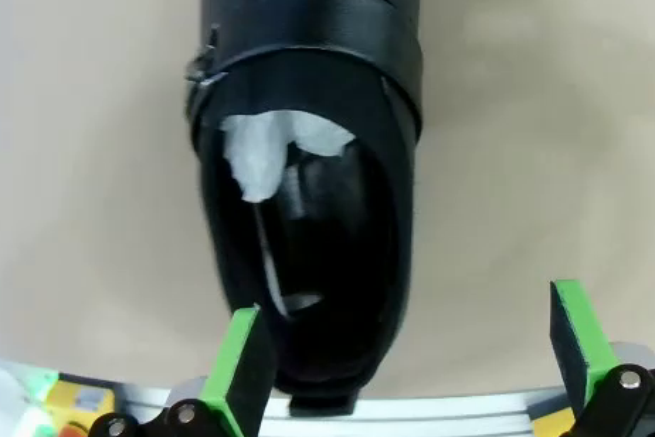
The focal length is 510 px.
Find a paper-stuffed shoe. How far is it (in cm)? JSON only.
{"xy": [316, 67], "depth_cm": 13.2}
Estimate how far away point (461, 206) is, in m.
0.246
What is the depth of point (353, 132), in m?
0.131
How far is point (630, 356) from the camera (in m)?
0.103
